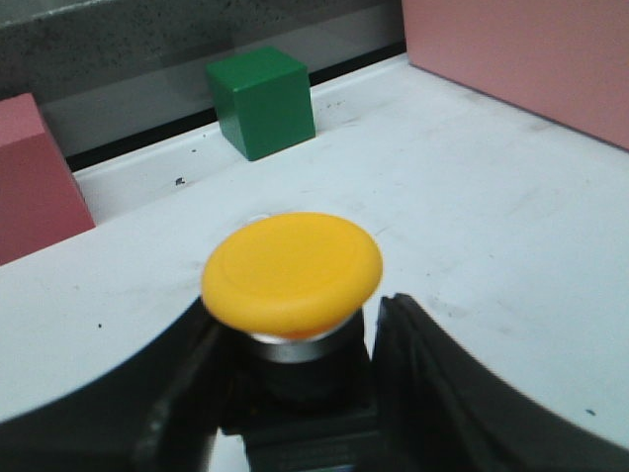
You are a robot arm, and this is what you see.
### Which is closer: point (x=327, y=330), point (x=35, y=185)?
point (x=327, y=330)

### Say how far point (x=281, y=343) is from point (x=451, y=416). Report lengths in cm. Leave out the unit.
3.5

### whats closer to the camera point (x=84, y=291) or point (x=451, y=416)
point (x=451, y=416)

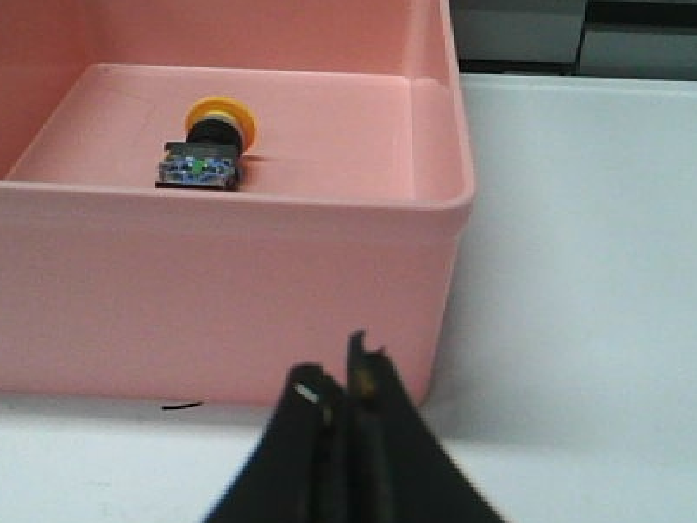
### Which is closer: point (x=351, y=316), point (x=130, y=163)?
point (x=351, y=316)

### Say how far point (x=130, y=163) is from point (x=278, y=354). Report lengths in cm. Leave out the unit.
20.4

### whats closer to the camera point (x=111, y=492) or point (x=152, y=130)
point (x=111, y=492)

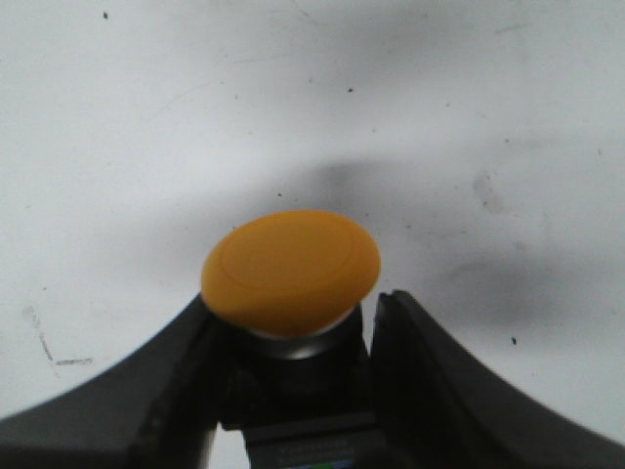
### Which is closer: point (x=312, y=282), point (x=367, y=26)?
point (x=312, y=282)

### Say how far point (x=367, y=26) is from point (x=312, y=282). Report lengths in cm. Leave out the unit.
9.7

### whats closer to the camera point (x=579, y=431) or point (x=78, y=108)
point (x=579, y=431)

